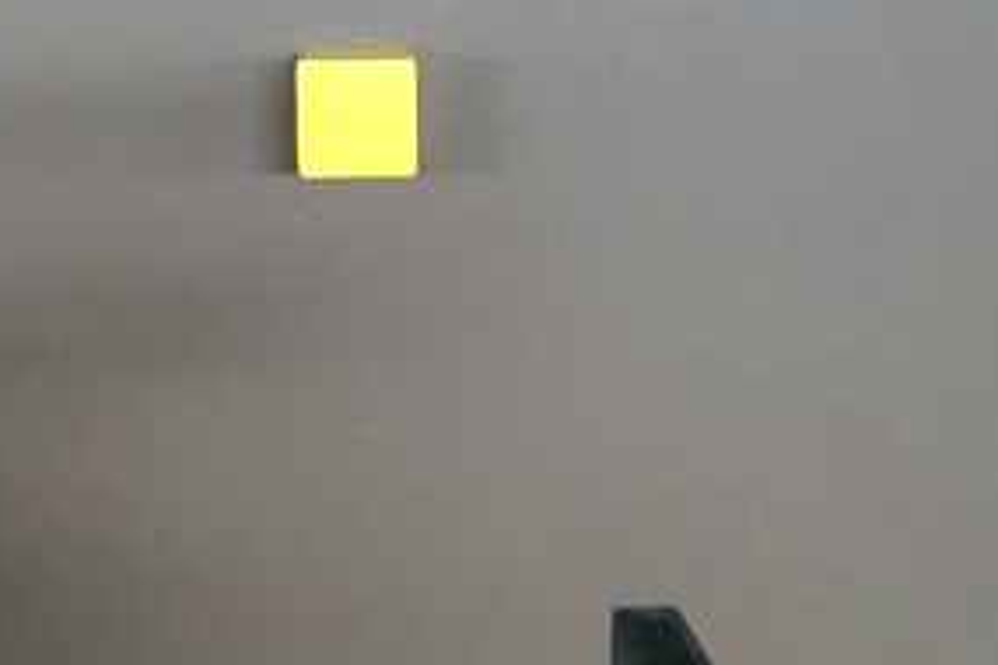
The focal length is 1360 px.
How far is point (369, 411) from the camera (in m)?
0.633
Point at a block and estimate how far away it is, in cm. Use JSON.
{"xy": [351, 92], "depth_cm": 56.9}
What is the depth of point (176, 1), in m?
0.608
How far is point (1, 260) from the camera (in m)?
0.631
